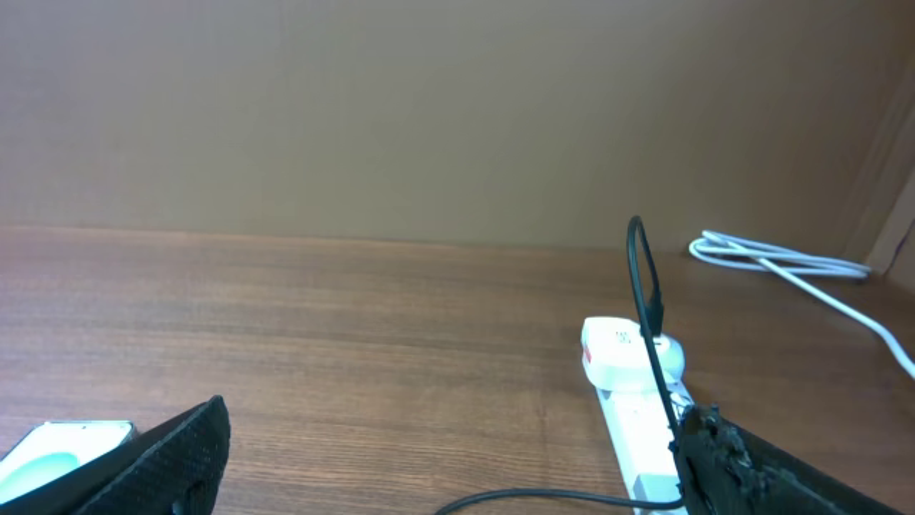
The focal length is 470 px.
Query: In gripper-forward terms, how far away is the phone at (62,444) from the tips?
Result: I'd say 6.1 inches.
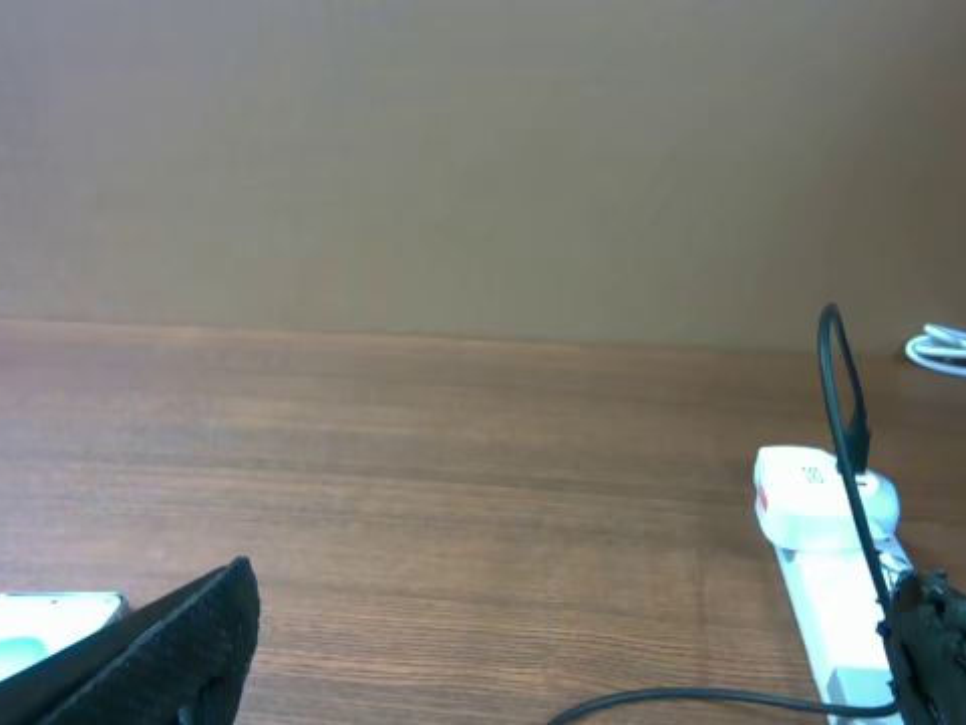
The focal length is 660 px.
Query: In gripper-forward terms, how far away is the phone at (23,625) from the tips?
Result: I'd say 6.1 inches.
